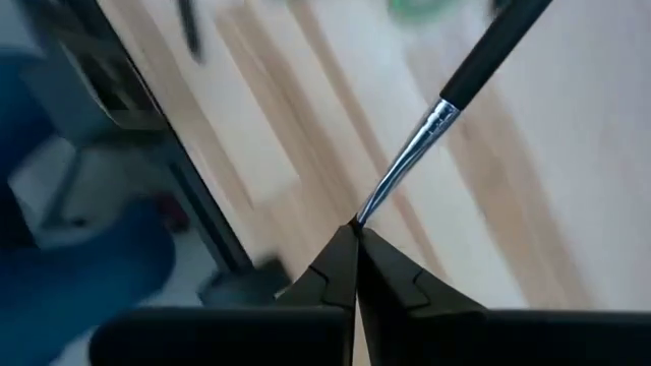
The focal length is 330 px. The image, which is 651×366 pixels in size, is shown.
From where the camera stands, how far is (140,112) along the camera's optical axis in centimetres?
18.1

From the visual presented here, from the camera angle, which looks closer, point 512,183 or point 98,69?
point 98,69

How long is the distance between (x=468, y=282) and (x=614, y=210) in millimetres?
96

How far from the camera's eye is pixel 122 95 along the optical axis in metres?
0.17

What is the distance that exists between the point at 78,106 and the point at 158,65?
0.189 feet

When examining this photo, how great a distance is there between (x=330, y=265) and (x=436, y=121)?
0.05m

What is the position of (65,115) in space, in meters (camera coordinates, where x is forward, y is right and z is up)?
(0.149, -0.118, 0.032)

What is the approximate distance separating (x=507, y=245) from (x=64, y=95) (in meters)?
0.25

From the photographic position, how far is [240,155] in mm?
199

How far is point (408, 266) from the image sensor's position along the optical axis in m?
0.07

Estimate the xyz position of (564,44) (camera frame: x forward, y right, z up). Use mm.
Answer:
(183, 134, 79)

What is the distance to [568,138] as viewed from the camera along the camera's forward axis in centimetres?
19.1

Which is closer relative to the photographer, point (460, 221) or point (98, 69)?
point (98, 69)

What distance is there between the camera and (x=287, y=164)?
199 mm

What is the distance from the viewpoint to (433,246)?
20.4cm

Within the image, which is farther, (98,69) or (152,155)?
(152,155)

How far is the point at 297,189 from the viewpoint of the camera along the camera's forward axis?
0.661 ft

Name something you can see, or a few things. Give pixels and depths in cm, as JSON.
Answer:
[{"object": "brush", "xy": [463, 85], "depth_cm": 8.1}]
